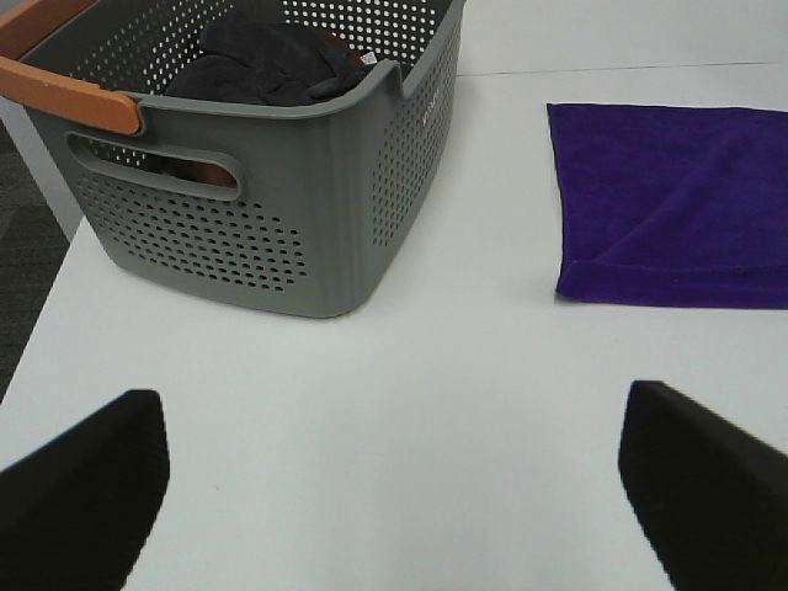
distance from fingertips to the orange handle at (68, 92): 30 centimeters
